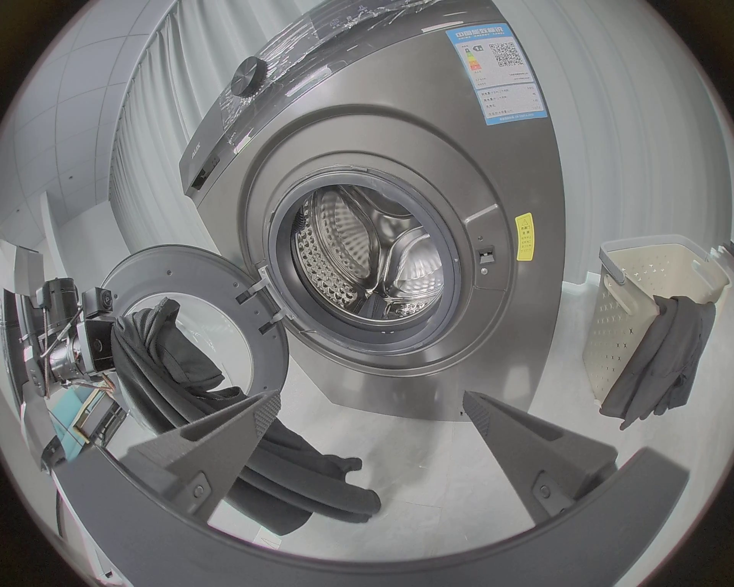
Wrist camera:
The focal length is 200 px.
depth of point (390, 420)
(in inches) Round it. Approximately 21 in.
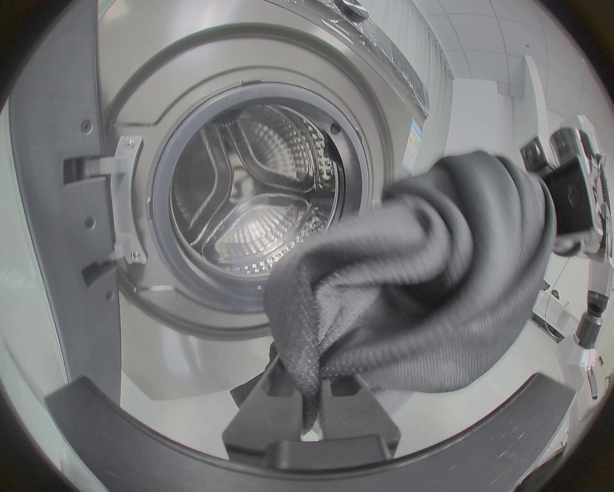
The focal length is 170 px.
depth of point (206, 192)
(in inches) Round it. Approximately 15 in.
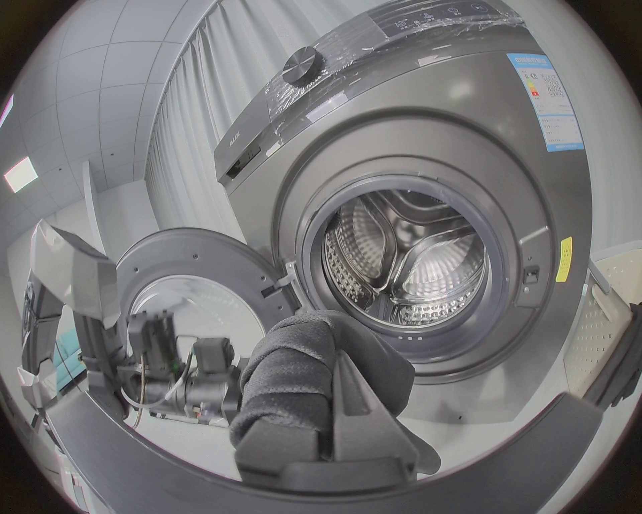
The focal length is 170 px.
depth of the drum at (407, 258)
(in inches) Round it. Approximately 19 in.
